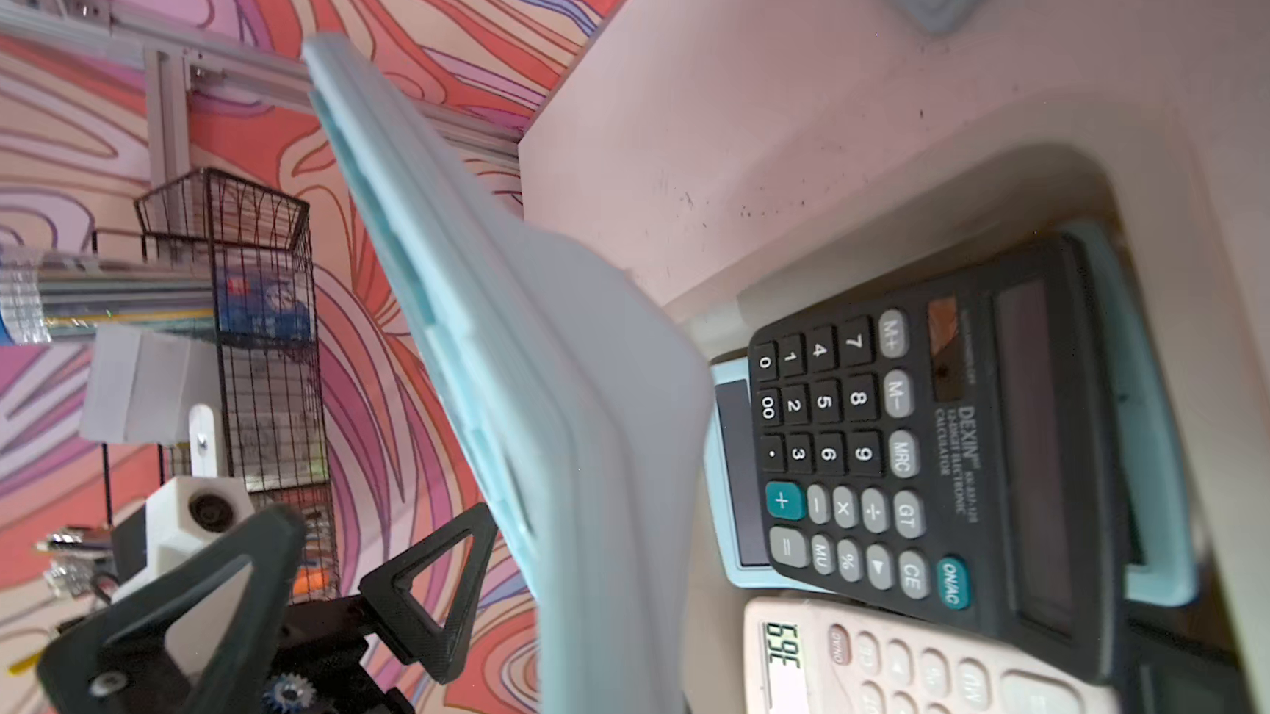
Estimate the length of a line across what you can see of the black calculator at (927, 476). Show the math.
True span ≈ 14.1 cm
Opposite edges: (759, 498), (1118, 453)
Span in the image = √((1118 − 759)² + (498 − 453)²) = 362 px
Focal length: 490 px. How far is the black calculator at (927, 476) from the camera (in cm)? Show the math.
Distance from the camera = focal length × true span ÷ span in the image = 490 × 14.1 ÷ 362 = 19.1 cm
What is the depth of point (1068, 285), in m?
0.136
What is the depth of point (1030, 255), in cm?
14.3
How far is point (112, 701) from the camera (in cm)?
14.1
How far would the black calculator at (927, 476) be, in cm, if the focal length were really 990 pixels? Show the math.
Distance from the camera = focal length × true span ÷ span in the image = 990 × 14.1 ÷ 362 = 38.6 cm
